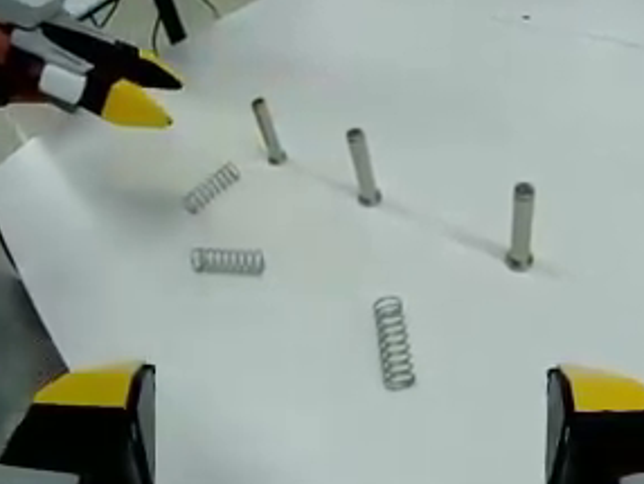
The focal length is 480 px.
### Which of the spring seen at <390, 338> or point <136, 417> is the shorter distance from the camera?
point <136, 417>

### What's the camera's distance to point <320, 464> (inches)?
8.4

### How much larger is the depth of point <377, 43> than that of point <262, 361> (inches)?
10.0

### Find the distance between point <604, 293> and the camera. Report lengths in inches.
9.2

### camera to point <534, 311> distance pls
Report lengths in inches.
9.5

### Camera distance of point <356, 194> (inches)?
13.5

